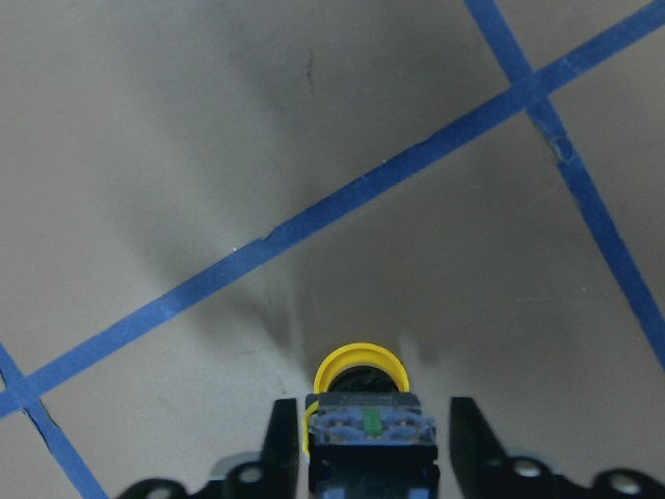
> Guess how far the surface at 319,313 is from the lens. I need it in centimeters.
19.8
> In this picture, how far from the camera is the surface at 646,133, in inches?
7.5
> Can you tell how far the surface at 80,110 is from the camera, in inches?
7.4
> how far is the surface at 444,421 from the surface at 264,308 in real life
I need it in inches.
3.5
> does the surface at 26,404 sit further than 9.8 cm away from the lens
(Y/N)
Y
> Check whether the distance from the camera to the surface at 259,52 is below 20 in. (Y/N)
Y
